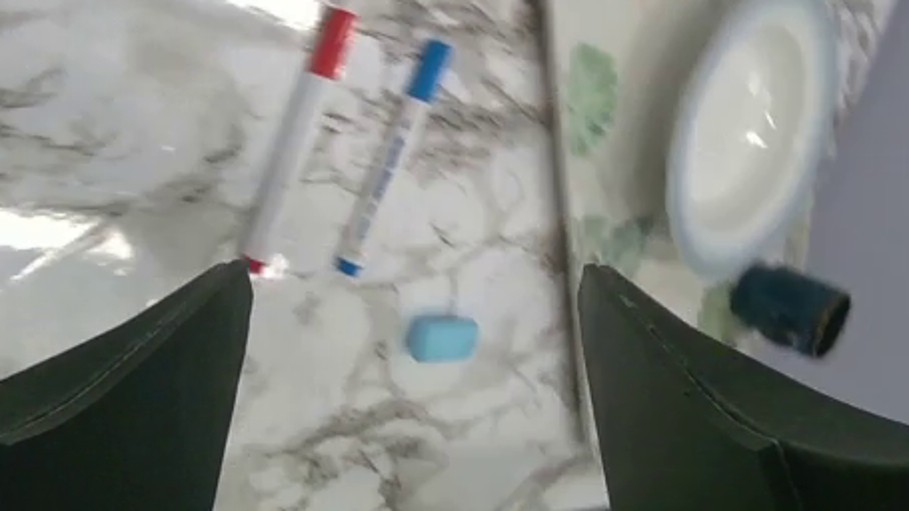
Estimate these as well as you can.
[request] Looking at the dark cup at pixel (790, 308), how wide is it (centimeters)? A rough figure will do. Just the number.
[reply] 6
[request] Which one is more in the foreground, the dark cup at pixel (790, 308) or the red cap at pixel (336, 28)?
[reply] red cap
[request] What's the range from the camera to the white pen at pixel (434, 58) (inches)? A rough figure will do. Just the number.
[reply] 15
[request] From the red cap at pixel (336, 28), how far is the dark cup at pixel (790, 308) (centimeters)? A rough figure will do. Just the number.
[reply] 48
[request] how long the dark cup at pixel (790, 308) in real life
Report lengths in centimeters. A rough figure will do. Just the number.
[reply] 10
